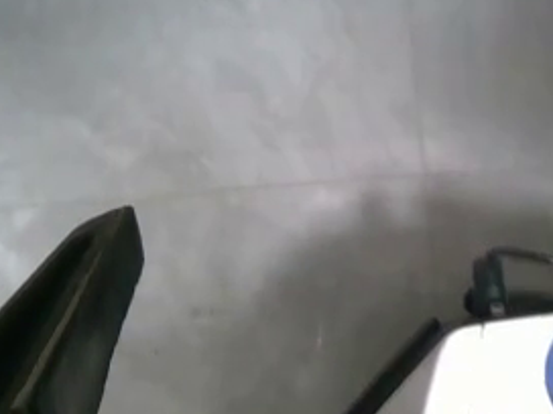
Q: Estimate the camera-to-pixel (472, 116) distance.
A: Roughly 737 millimeters
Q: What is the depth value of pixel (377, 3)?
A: Roughly 750 millimeters
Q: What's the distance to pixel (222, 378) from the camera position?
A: Roughly 717 millimeters
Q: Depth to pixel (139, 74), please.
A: Roughly 757 millimeters
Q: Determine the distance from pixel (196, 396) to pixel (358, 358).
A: Roughly 181 millimeters
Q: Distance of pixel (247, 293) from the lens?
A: Roughly 726 millimeters
